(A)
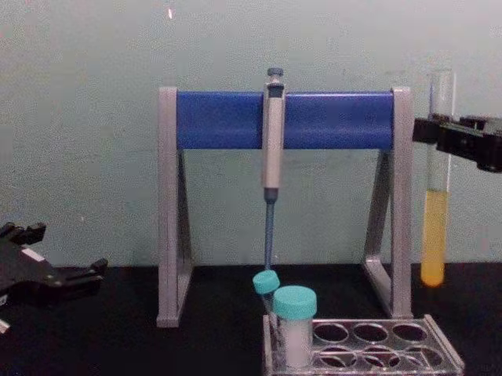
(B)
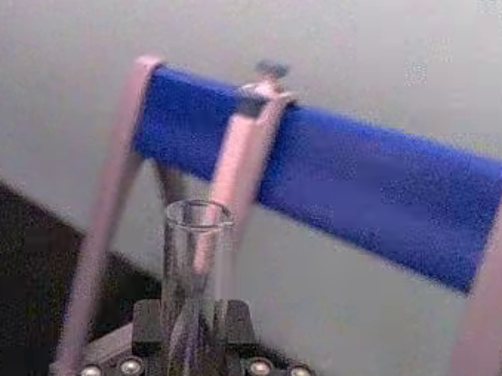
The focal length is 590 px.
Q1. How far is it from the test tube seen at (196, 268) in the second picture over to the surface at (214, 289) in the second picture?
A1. 7 mm.

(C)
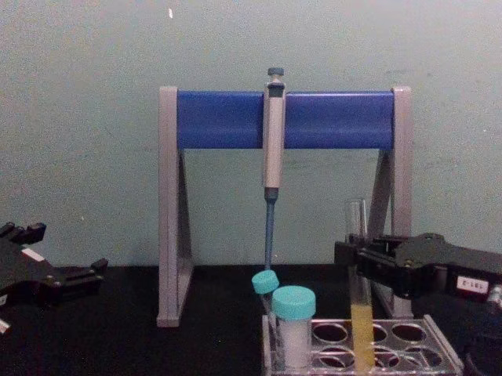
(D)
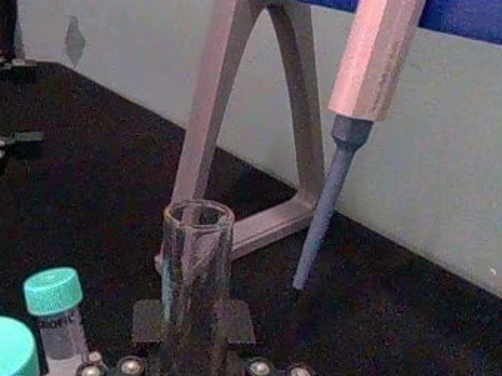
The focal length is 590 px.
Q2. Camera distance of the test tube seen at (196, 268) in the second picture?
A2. 141 mm.

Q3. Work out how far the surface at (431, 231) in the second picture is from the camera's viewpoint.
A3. 322 mm.

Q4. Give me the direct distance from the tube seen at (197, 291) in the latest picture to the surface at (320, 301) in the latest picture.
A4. 290 mm.

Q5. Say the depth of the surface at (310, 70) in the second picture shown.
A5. 479 mm.

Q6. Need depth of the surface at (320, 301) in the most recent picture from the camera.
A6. 421 mm.

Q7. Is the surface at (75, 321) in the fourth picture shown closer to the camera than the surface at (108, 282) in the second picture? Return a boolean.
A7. True

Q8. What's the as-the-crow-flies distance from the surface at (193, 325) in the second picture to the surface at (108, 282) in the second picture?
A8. 520 mm.

